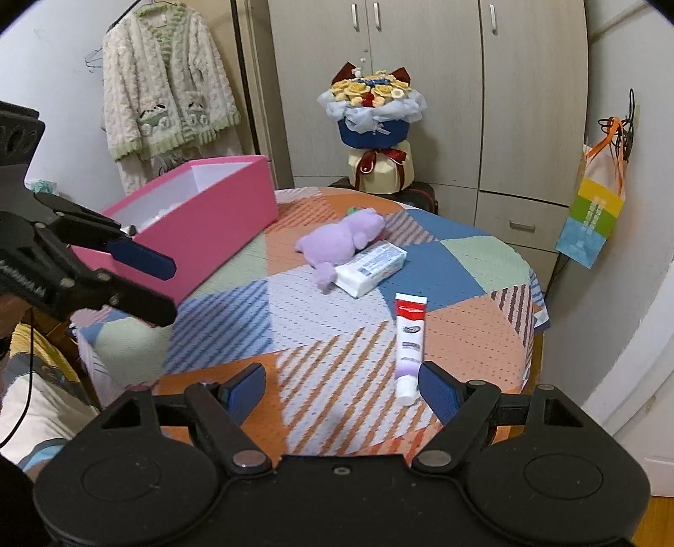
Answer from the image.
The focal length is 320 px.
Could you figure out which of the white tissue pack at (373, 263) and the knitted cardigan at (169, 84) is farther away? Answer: knitted cardigan
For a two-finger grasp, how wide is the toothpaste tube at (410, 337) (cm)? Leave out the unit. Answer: 2.6
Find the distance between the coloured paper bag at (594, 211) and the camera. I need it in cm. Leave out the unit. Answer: 46.2
